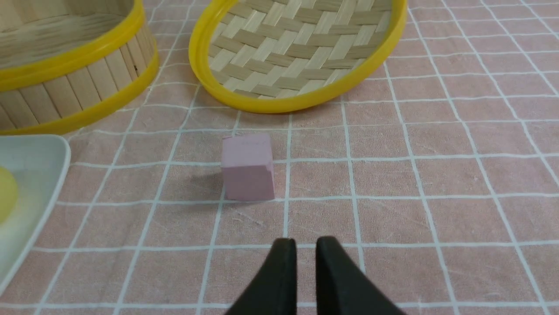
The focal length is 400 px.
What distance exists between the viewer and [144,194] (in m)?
0.302

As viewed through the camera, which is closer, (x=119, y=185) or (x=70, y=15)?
(x=119, y=185)

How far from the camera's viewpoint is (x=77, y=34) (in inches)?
18.28

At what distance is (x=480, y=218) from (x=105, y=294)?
9.63 inches

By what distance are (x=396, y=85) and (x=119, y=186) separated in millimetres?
268

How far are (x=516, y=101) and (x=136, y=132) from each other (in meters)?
0.344

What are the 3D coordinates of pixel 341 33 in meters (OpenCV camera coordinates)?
(0.055, -0.136, 0.409)

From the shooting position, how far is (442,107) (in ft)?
1.176

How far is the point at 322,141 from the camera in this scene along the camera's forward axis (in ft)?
1.090

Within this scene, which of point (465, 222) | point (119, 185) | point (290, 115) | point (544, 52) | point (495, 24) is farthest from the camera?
point (495, 24)

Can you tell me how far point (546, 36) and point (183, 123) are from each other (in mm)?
405

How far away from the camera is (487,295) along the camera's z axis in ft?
0.746

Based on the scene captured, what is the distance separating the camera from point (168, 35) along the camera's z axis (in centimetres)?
50.6

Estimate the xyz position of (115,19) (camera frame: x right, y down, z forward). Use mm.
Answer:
(-211, -177, 487)

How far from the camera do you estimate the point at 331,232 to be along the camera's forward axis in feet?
0.872

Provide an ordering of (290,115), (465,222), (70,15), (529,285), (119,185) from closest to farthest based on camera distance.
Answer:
(529,285)
(465,222)
(119,185)
(290,115)
(70,15)

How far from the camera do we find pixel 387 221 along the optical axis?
0.269 metres

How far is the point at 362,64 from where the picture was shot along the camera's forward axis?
13.65 inches

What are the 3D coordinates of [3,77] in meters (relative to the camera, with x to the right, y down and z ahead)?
(-0.228, -0.070, 0.318)

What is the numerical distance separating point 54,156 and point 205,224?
0.451 feet

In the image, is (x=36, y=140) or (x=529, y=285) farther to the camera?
(x=36, y=140)

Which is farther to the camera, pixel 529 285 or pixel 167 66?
pixel 167 66

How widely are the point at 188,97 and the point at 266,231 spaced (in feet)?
0.622
